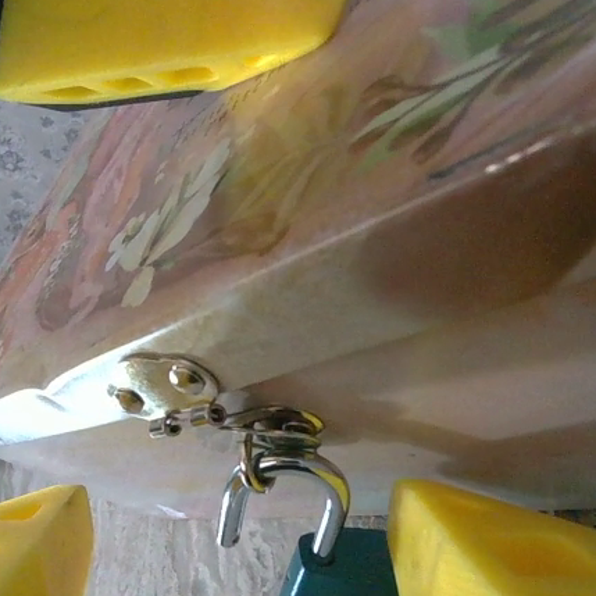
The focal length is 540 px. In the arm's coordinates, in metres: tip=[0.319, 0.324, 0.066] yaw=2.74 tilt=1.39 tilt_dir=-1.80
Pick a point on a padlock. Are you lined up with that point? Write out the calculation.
Padlock: pixel (332, 591)
Going straight down, the gripper lands at: (240, 507)
Offset right in the image ≈ 0.001 m
Offset up in the image ≈ -0.007 m
Image right, in the arm's axes = (cos(yaw), sin(yaw)) = (cos(2.74), sin(2.74)) = (-0.920, 0.391)
Image up, in the arm's axes = (-sin(yaw), cos(yaw)) = (-0.391, -0.920)
Move = offset right * image right + offset up * image up = 0.001 * (-0.920, 0.391) + (-0.007) * (-0.391, -0.920) = (0.002, 0.007) m
New position = tip + move = (0.319, 0.324) + (0.002, 0.007) = (0.321, 0.331) m
Length of the move = sqrt(0.002^2 + 0.007^2) = 0.007 m
Lined up (within 0.02 m)? 0.007 < 0.02, so yes
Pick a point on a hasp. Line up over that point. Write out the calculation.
Hasp: pixel (159, 385)
Going straight down, the gripper lands at: (240, 507)
Offset right in the image ≈ 0.013 m (as if seen from straight overhead; perspective puts the point's pixel left of the landing spot)
Offset up in the image ≈ 0.002 m
Image right, in the arm's axes = (cos(yaw), sin(yaw)) = (cos(2.74), sin(2.74)) = (-0.920, 0.391)
Image up, in the arm's axes = (-sin(yaw), cos(yaw)) = (-0.391, -0.920)
Move = offset right * image right + offset up * image up = 0.013 * (-0.920, 0.391) + 0.002 * (-0.391, -0.920) = (-0.013, 0.003) m
New position = tip + move = (0.319, 0.324) + (-0.013, 0.003) = (0.306, 0.327) m
Length of the move = sqrt((-0.013)^2 + 0.003^2) = 0.013 m
Lined up to begin with (within 0.02 m)? 0.013 < 0.02, so yes
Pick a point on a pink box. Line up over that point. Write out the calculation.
Pink box: pixel (246, 218)
Going straight down, the gripper lands at: (240, 507)
Offset right in the image ≈ 0.038 m
Offset up in the image ≈ 0.008 m
Image right, in the arm's axes = (cos(yaw), sin(yaw)) = (cos(2.74), sin(2.74)) = (-0.920, 0.391)
Image up, in the arm's axes = (-sin(yaw), cos(yaw)) = (-0.391, -0.920)
Move = offset right * image right + offset up * image up = 0.038 * (-0.920, 0.391) + 0.008 * (-0.391, -0.920) = (-0.038, 0.007) m
New position = tip + move = (0.319, 0.324) + (-0.038, 0.007) = (0.281, 0.331) m
Length of the move = sqrt((-0.038)^2 + 0.007^2) = 0.039 m
Lined up to begin with (within 0.02 m)? 0.039 >= 0.02, so no
